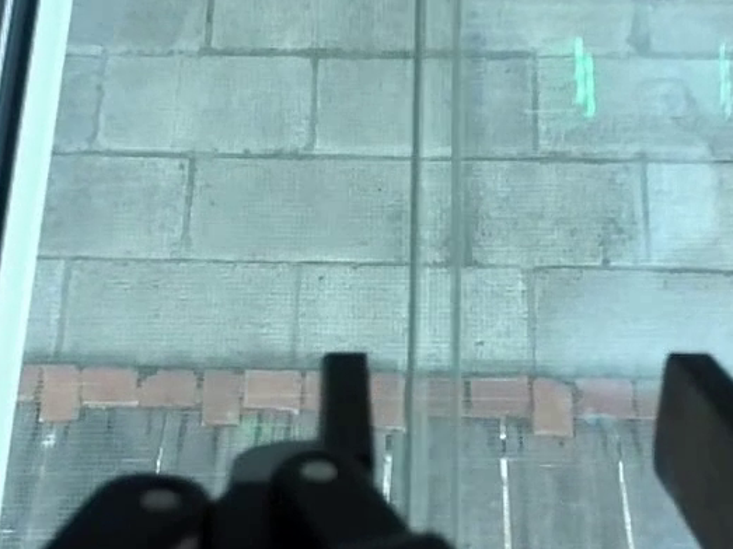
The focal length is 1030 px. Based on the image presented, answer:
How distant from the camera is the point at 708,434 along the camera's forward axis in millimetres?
148

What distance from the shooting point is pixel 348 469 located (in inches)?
4.93

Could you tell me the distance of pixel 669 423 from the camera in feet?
0.538

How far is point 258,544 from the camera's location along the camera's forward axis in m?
0.117

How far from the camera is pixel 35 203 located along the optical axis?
295 millimetres

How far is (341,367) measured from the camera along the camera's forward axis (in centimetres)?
15.7

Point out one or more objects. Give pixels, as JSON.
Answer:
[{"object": "rope", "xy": [416, 133]}]

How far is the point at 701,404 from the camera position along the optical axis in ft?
0.492
